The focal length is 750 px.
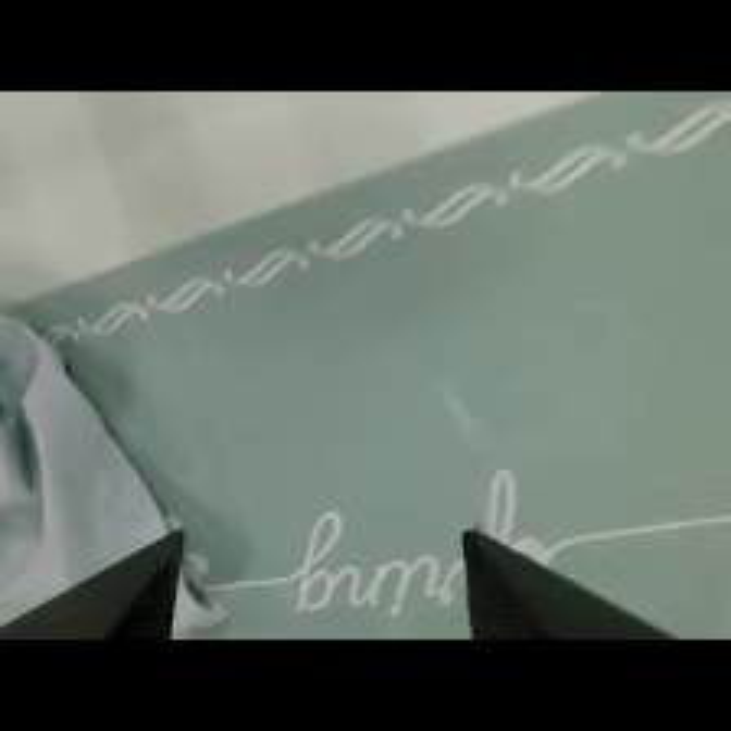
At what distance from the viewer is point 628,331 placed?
0.224 m

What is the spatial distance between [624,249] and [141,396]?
183mm

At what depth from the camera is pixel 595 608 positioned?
0.474ft

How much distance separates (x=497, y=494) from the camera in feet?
0.817

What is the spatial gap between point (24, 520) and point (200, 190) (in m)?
0.165

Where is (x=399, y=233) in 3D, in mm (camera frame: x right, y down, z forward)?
(27, -57, 246)

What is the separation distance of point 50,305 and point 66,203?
0.042m

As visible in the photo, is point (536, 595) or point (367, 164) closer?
point (536, 595)

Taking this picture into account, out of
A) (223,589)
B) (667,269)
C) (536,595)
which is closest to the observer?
(536,595)

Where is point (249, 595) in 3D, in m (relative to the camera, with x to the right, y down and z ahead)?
(-0.027, 0.075, 0.297)

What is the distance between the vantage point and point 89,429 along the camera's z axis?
0.308 m

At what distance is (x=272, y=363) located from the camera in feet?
0.895

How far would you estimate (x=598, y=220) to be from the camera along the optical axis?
0.223 m

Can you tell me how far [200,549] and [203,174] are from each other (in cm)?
14.5

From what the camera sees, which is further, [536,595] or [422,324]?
[422,324]

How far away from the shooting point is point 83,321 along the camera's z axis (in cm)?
30.2

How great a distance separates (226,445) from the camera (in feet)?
0.941

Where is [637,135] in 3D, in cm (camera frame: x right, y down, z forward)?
(9.2, -7.8, 21.6)

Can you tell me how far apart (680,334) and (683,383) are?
1.5cm

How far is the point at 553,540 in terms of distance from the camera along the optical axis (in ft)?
0.803

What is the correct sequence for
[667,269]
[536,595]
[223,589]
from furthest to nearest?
[223,589] > [667,269] > [536,595]
